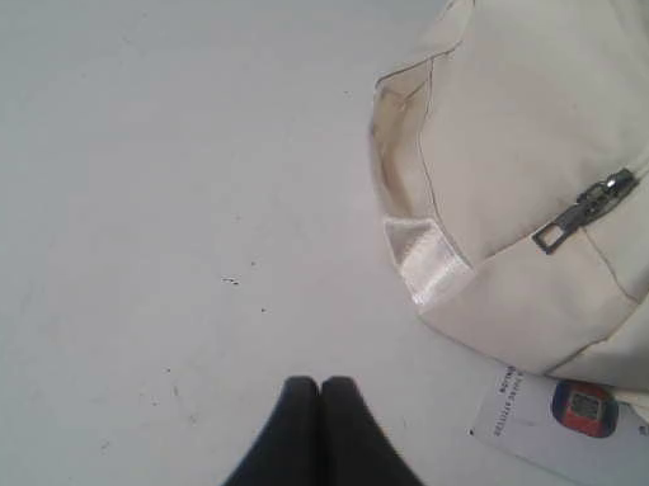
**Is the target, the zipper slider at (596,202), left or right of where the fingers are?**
Should be right.

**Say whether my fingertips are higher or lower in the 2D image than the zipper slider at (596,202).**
In the 2D image, the fingertips appear lower than the zipper slider at (596,202).

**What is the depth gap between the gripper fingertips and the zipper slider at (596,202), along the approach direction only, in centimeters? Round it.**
I'd say 13 centimeters.

